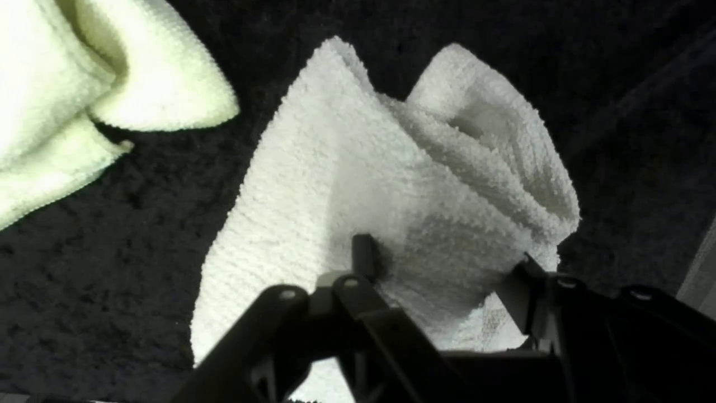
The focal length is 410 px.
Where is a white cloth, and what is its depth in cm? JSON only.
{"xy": [431, 171], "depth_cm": 13.9}
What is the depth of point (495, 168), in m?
0.146
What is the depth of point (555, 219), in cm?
15.1
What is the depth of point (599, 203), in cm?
20.7
